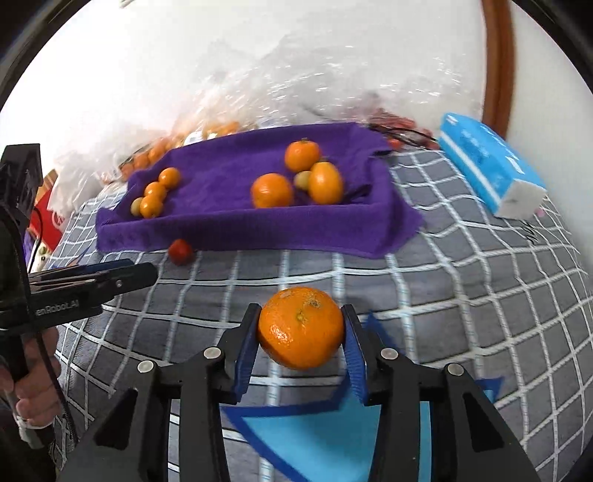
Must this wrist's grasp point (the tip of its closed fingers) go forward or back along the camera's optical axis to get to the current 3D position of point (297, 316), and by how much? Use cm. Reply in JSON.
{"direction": "back", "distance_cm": 3.4}

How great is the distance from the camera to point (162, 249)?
212mm

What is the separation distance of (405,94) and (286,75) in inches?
8.55

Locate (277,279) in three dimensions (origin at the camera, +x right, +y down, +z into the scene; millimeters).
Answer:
(-18, 21, 173)

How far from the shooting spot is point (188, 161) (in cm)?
32.7

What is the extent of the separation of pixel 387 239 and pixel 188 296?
167 millimetres

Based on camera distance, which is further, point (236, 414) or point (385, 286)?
point (385, 286)

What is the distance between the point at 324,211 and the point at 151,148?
467 millimetres

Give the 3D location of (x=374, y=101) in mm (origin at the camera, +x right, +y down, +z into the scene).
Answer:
(127, -259, 315)

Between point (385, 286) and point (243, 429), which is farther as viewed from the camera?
point (385, 286)

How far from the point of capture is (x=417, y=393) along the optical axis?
0.054 metres

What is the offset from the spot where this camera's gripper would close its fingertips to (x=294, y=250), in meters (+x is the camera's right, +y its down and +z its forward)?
(-0.007, -0.038, 0.059)

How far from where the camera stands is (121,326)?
0.153 m

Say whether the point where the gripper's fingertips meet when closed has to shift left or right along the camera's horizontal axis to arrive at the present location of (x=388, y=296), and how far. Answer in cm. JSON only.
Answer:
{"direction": "right", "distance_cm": 5.8}

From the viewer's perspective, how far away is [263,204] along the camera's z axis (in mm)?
197

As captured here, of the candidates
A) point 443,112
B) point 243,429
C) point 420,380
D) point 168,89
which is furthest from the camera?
point 168,89

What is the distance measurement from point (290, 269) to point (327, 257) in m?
0.030

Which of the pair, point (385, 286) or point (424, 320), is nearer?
point (424, 320)

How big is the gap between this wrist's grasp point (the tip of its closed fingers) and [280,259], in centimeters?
6.6

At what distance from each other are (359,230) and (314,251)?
40 mm

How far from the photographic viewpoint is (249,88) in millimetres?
329

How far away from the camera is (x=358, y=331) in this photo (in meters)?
0.091

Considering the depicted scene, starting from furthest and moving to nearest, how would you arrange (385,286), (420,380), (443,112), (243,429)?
(443,112) → (385,286) → (243,429) → (420,380)

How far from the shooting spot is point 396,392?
56mm

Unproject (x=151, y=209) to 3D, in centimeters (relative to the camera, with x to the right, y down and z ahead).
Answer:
(-18.4, -5.3, 23.5)

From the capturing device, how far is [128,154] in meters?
0.330

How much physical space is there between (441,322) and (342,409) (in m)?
0.082
